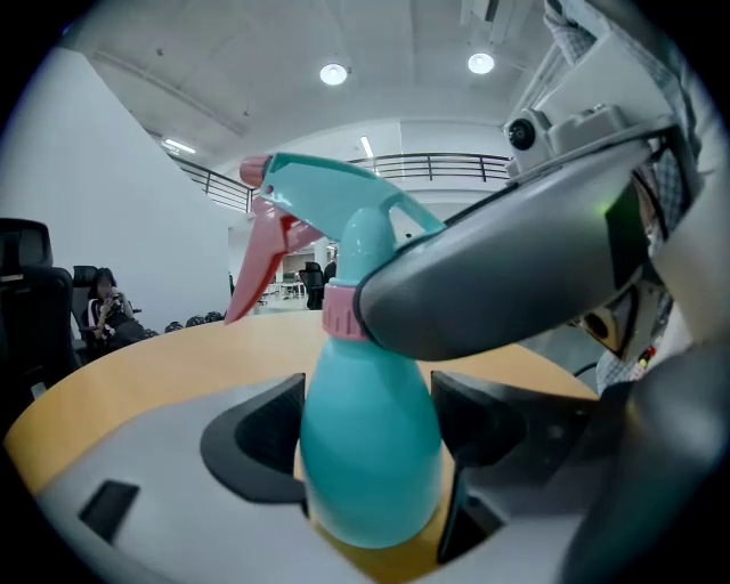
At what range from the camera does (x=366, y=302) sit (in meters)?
0.055

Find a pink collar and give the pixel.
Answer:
(339, 315)

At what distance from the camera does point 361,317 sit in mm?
57

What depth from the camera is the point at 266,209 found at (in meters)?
0.086

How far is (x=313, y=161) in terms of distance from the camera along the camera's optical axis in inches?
2.72

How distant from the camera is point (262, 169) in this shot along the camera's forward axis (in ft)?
0.276

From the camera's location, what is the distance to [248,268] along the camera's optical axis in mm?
93

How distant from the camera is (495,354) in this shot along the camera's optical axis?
0.285 m

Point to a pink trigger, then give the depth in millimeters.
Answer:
[257,268], 93 millimeters

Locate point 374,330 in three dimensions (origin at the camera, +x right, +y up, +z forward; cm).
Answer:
(0.2, -1.3, 5.5)

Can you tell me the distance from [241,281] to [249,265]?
0.040ft

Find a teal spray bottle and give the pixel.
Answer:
(371, 446)

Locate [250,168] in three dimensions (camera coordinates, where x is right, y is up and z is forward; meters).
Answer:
(-0.078, 0.082, 0.087)

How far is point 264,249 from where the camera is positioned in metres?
0.091
